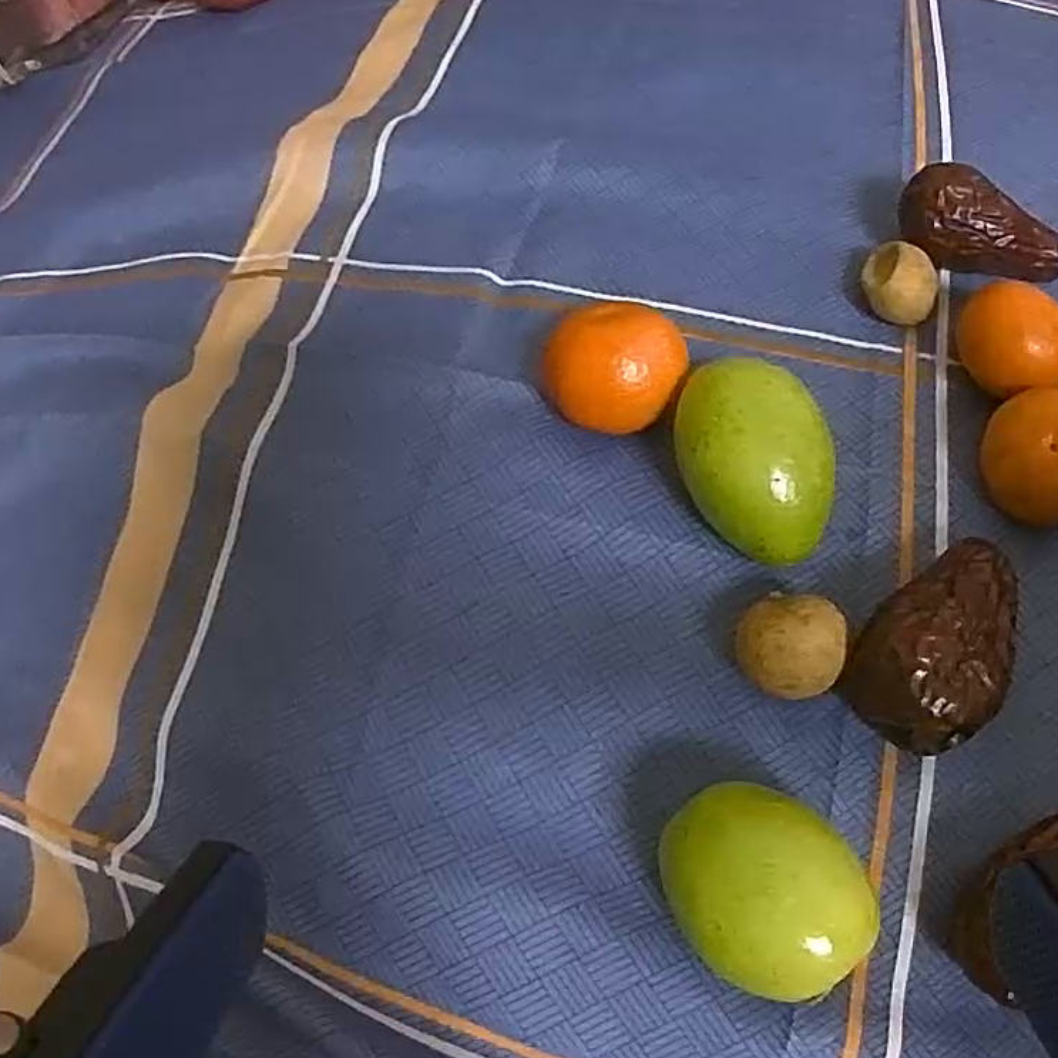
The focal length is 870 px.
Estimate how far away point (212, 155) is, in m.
0.303
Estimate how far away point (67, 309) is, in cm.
28.1
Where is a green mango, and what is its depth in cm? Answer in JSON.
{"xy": [752, 435], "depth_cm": 19.6}
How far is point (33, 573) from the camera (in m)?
0.238
